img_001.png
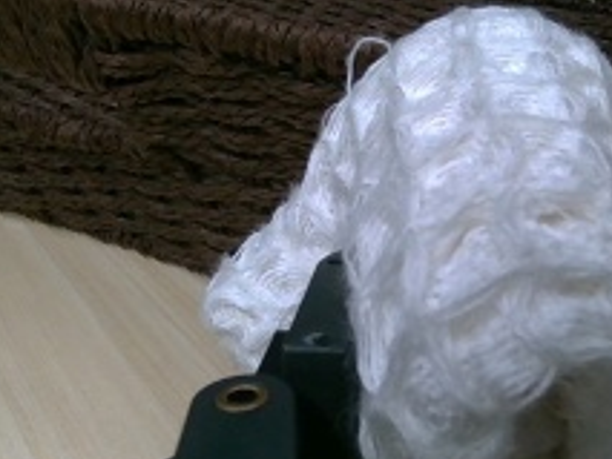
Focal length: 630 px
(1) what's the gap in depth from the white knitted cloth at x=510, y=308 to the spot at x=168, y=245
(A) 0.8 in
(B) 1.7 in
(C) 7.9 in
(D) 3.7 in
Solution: C
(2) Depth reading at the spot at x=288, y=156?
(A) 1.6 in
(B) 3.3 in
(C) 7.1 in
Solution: C
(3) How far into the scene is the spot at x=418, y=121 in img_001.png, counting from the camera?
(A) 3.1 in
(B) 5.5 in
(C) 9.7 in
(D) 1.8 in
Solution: A
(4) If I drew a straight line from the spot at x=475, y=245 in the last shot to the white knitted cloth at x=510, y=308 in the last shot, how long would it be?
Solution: 0.3 in
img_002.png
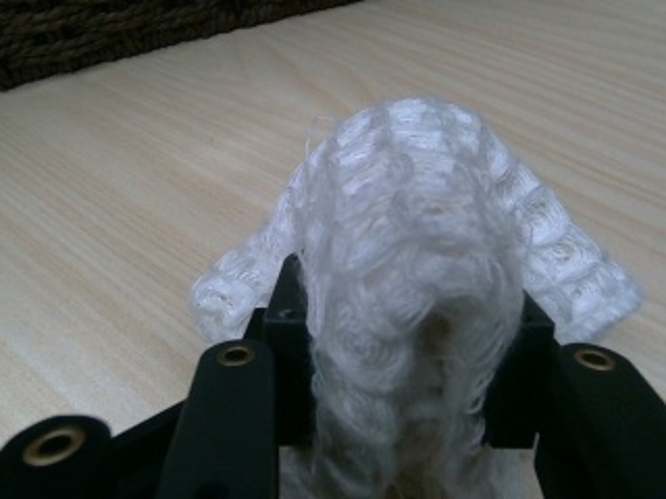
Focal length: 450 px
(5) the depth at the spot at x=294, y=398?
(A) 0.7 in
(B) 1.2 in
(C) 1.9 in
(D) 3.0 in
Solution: D
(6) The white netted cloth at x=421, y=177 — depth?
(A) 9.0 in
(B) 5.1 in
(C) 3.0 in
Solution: C
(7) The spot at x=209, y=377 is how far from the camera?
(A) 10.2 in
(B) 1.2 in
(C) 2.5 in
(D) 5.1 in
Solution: C
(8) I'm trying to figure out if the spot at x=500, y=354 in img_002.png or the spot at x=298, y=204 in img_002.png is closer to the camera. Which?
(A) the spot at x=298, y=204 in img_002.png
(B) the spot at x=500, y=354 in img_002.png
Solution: B
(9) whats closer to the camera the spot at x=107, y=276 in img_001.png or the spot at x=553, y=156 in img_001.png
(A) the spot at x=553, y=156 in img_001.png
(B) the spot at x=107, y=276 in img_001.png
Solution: A
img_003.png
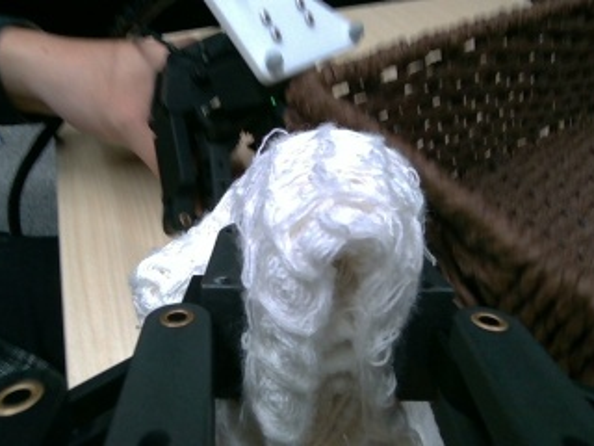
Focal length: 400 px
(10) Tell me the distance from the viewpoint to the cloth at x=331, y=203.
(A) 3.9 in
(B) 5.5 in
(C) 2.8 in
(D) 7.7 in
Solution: C
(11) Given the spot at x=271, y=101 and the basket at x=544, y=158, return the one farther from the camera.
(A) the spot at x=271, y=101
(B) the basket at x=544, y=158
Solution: B
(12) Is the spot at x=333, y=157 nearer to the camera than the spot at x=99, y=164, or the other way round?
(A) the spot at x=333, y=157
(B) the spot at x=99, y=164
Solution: A
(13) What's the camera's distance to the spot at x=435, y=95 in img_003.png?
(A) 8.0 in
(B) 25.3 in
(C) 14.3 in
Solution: A
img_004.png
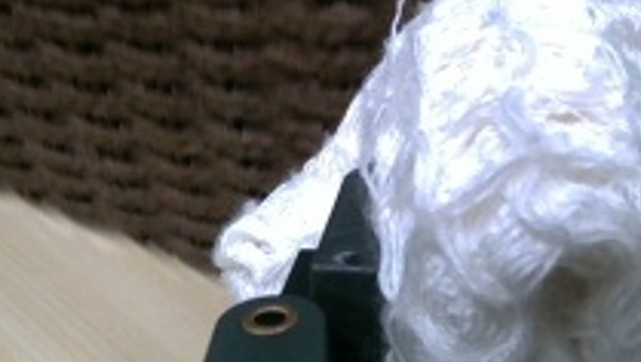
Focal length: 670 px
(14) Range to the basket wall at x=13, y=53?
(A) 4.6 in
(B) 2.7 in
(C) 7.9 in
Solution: C
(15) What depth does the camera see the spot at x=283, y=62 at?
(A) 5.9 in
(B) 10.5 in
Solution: A
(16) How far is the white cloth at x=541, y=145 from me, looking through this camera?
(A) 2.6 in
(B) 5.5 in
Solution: A
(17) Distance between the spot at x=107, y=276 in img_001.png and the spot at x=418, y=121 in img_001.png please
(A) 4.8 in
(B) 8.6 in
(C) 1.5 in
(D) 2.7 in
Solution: B
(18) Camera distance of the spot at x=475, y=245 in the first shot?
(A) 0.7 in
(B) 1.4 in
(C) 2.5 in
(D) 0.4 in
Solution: C
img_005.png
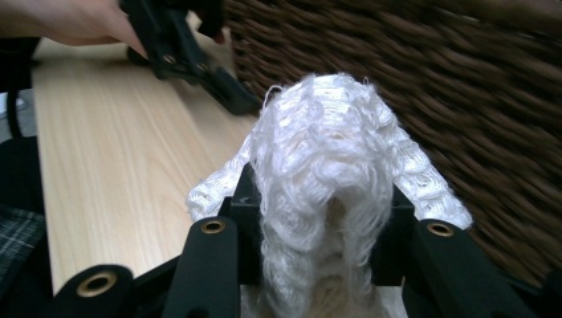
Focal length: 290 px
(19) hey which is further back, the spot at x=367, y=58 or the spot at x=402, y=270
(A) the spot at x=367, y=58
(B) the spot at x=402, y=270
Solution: A
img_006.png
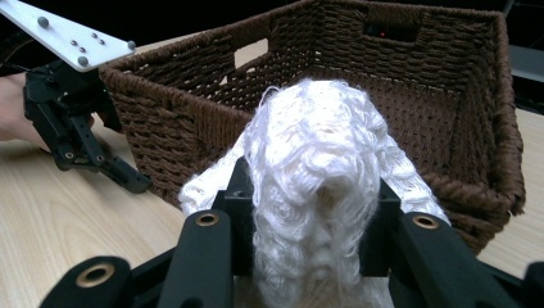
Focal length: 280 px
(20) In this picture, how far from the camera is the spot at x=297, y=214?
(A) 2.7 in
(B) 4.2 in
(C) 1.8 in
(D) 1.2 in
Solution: A
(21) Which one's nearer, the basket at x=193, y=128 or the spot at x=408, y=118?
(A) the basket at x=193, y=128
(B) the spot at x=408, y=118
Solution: A
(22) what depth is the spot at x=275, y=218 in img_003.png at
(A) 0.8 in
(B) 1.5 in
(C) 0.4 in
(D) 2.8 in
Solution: D
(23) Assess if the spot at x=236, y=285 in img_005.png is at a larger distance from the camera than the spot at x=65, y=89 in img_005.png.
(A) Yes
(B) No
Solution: B
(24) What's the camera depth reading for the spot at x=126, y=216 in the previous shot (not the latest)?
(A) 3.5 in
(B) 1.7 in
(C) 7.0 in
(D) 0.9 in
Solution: C
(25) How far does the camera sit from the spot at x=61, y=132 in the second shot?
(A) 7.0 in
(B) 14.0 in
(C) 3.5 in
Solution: A
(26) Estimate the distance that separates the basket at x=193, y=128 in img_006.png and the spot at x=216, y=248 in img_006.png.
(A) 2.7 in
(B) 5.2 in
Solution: B
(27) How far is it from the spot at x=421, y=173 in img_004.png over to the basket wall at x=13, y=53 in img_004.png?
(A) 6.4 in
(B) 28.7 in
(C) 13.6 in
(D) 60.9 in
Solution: A
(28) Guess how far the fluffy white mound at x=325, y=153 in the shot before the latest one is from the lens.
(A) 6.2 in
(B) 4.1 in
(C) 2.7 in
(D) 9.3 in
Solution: C
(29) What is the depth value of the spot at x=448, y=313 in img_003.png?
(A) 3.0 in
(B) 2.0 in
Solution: A
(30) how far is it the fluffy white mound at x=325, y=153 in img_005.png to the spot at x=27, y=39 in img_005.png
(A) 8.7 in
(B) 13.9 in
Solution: B
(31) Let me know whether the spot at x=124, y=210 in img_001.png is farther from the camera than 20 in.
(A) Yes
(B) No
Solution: B
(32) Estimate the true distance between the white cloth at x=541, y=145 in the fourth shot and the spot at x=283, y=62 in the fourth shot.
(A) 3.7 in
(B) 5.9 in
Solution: A
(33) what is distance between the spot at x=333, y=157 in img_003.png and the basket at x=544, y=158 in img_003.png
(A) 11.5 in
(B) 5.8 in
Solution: A
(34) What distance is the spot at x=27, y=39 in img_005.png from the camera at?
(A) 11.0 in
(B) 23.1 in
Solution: A
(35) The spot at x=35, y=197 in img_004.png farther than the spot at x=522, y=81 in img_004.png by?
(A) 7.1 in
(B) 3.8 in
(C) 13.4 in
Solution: A
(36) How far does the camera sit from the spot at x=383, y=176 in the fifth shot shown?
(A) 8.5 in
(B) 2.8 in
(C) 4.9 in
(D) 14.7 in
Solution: B
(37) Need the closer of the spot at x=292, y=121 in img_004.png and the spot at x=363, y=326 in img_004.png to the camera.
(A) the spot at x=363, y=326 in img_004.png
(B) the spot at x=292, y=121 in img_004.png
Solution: A
